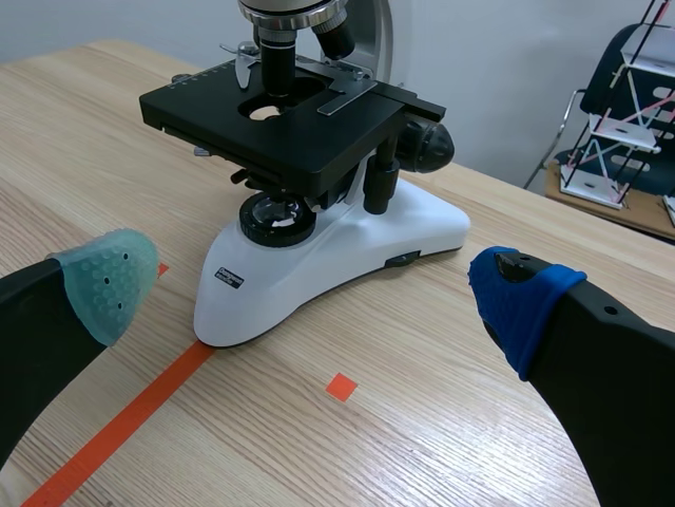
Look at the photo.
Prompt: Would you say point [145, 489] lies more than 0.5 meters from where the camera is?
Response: Nope

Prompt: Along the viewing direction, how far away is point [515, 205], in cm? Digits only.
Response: 54.5

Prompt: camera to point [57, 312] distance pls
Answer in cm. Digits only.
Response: 8.3

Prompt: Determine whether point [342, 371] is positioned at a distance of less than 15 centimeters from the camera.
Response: Nope

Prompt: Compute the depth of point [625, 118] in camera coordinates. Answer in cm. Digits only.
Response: 100.3

